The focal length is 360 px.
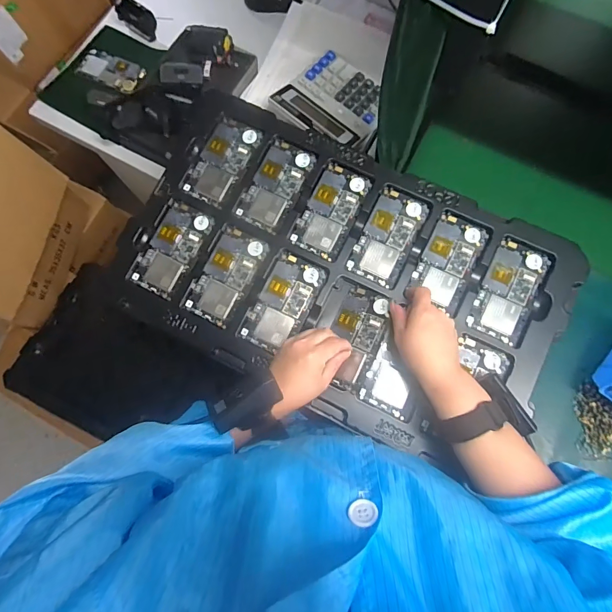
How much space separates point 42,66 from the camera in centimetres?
95.5

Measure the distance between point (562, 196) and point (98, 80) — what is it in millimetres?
878

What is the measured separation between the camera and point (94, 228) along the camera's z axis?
0.94 metres

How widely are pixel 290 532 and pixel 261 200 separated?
0.39 meters

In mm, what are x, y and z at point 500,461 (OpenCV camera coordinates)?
(182, 146, 336)

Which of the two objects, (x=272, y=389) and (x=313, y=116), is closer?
(x=272, y=389)

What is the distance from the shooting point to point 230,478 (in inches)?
10.53

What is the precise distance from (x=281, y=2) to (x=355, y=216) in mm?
561

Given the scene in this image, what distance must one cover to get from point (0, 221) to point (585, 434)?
1.10 metres

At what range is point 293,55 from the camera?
631mm

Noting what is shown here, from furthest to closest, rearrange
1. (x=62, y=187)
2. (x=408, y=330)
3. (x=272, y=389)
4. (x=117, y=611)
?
(x=62, y=187), (x=408, y=330), (x=272, y=389), (x=117, y=611)

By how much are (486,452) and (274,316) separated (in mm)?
274

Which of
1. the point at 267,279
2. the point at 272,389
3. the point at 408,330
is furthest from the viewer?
the point at 267,279

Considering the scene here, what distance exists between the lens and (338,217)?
479 millimetres

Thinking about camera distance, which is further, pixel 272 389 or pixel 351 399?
pixel 351 399

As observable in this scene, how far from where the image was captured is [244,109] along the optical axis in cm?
50.0

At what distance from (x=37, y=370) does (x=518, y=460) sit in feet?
3.14

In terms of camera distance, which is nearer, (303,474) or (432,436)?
(303,474)

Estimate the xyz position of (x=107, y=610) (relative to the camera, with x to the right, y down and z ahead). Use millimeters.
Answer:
(-92, 141, 166)

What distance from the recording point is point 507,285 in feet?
1.49

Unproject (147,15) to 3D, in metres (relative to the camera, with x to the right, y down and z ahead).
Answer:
(-0.301, -0.553, 0.681)

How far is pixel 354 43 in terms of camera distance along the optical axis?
0.63 meters

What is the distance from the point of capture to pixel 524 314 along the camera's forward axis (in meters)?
0.45
